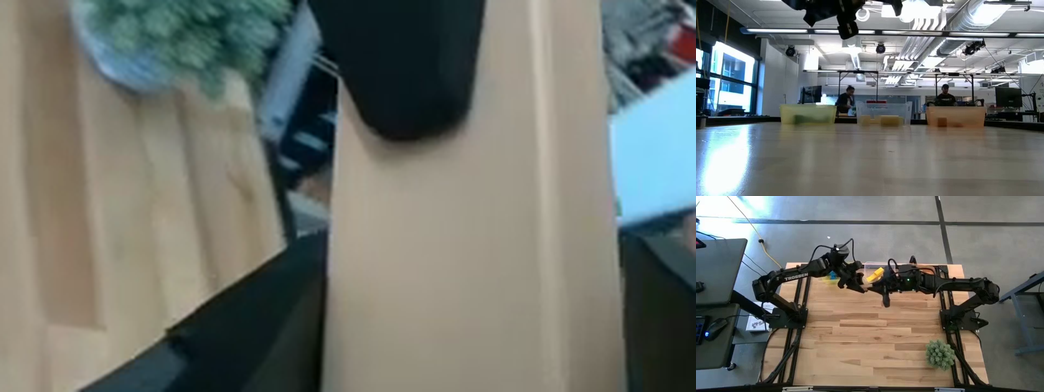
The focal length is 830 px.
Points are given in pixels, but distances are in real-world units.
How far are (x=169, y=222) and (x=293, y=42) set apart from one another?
0.779ft

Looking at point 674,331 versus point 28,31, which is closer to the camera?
point 674,331

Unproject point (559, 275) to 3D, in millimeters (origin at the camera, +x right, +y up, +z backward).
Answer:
(21, -8, -82)

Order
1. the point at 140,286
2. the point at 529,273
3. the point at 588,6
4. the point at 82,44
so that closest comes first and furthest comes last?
the point at 529,273 → the point at 588,6 → the point at 140,286 → the point at 82,44

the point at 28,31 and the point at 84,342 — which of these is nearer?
the point at 84,342

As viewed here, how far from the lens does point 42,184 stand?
50.7 cm

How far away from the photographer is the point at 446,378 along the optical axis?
8.4 cm

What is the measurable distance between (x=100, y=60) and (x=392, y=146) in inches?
20.18

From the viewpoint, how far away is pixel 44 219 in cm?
49.6

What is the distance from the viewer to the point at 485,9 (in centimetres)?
10.5

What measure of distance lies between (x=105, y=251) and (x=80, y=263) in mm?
23

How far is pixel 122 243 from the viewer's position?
0.536 meters

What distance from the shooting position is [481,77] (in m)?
0.102

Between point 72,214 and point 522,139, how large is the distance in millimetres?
458

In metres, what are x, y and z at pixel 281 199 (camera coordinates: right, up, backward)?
(-0.055, -0.002, -0.705)

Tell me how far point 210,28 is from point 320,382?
478 mm

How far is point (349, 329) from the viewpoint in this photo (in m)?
0.092

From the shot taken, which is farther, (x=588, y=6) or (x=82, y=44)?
(x=82, y=44)

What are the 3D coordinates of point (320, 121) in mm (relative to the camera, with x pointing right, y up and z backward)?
(-27, 84, -910)

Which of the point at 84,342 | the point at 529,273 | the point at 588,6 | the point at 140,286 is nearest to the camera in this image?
the point at 529,273

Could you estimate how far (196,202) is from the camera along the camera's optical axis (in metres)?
0.614

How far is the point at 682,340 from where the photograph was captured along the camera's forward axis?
3.49 inches
